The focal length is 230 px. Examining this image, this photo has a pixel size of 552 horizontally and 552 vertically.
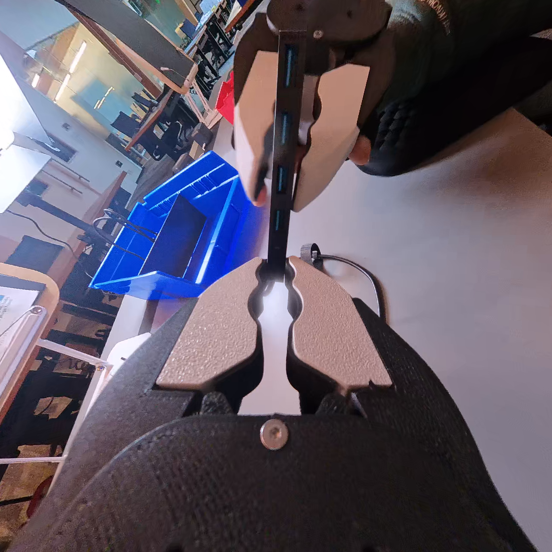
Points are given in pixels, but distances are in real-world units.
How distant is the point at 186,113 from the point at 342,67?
4322mm

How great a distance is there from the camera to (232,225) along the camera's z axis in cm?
35.7

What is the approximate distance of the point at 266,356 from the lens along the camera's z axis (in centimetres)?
25.2

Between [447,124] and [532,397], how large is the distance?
0.236 meters

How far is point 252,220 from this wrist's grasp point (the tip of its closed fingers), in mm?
267

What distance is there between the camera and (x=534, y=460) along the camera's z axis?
121 millimetres

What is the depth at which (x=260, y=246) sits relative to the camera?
347 millimetres

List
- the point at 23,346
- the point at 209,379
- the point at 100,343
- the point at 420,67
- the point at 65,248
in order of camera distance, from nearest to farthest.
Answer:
the point at 209,379 < the point at 420,67 < the point at 23,346 < the point at 100,343 < the point at 65,248

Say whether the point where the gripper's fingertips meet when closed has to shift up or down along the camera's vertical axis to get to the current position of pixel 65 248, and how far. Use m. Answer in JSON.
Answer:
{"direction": "up", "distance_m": 0.224}

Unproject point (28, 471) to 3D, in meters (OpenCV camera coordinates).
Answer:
(-2.312, 1.821, 2.159)

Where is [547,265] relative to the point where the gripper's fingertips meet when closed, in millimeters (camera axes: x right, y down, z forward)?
(178, 2, 7)

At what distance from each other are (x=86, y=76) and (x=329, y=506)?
7.148 m

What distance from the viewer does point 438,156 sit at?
235 millimetres

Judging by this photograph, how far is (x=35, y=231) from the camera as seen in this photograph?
3.773m

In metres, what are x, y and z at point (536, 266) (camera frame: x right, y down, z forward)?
(0.173, -0.006, 0.154)

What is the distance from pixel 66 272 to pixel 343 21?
1850 mm

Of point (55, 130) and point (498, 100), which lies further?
point (55, 130)

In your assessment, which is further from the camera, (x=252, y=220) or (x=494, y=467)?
(x=252, y=220)

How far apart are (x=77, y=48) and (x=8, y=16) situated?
0.882 meters

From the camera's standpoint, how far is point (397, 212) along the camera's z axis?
0.770ft

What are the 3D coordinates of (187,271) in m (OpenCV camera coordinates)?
(-0.172, -0.009, 0.448)

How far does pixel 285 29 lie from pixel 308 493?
0.209 metres

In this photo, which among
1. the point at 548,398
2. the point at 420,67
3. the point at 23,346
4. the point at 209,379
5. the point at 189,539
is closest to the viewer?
the point at 189,539

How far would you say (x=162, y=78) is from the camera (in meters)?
0.819

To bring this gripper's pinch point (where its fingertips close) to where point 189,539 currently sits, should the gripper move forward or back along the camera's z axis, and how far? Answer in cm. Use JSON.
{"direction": "back", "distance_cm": 10.7}

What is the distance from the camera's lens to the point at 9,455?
1.109 metres

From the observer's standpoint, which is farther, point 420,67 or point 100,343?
point 100,343
